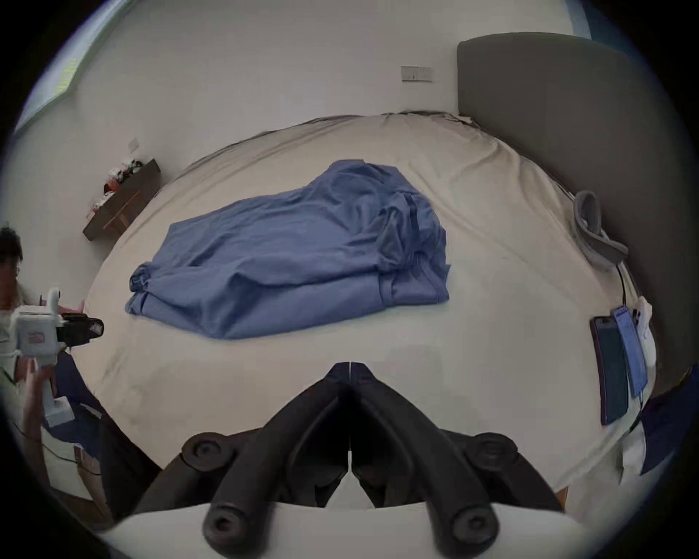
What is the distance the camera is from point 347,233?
1.001ft

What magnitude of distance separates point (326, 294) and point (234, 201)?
41.3 cm

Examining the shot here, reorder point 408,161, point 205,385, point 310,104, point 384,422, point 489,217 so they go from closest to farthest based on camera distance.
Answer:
point 384,422 → point 205,385 → point 489,217 → point 408,161 → point 310,104

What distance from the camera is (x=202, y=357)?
21.5 centimetres

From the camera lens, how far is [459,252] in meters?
0.258

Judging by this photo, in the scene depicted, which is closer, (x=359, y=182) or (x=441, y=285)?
(x=441, y=285)

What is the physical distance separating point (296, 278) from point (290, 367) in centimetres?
11.2

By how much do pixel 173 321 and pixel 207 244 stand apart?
17.6 cm

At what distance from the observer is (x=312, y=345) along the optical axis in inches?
8.36

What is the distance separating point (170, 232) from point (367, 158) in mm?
609

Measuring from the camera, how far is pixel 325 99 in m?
0.885

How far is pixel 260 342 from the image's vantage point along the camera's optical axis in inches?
8.71

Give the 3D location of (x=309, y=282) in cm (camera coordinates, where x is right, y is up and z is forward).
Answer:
(-5.1, -0.3, 25.8)

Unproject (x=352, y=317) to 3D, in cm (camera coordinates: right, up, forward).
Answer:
(0.4, -4.1, 22.6)

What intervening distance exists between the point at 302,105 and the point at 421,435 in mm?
1406

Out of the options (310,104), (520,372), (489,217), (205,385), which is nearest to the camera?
(520,372)

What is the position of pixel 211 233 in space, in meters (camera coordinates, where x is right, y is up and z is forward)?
(-0.307, 0.105, 0.387)

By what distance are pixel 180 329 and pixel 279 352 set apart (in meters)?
0.187

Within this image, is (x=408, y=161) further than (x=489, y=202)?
Yes

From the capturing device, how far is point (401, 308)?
0.224 m

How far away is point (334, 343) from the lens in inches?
8.32

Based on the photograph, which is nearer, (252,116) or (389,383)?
(389,383)

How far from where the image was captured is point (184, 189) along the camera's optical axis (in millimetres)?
694
